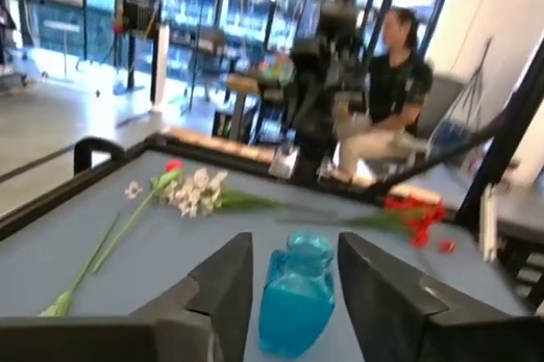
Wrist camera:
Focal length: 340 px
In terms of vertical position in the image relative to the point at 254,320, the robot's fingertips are further up.
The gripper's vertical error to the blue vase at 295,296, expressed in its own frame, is 5.5 inches down.
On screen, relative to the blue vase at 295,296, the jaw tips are higher.
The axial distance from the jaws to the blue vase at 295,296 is 6.3 inches.
